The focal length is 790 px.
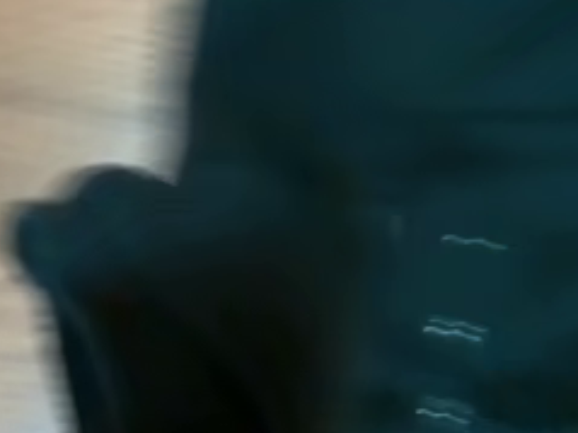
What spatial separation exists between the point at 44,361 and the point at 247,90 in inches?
6.89

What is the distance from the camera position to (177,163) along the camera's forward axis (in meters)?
0.392

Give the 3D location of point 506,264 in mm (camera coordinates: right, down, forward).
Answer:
(99, 23, 387)

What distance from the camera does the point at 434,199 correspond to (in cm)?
39.0

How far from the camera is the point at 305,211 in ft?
1.278

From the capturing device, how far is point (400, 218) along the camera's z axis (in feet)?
1.283

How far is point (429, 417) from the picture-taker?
0.387 m

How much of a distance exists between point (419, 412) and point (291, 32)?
19.3 cm

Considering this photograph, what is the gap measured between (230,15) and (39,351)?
0.649ft

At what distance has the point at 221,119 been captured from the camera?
1.287ft

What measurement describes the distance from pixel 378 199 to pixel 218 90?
94mm

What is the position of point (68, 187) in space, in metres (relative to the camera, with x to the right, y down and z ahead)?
(-0.114, -0.015, 0.394)

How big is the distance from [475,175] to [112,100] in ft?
0.588

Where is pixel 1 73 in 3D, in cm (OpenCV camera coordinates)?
(-15.0, -7.5, 39.4)

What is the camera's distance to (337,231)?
390 millimetres

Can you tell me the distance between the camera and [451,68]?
0.387 metres

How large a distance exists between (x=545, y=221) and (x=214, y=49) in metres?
0.175

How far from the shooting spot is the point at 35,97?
39.4 centimetres
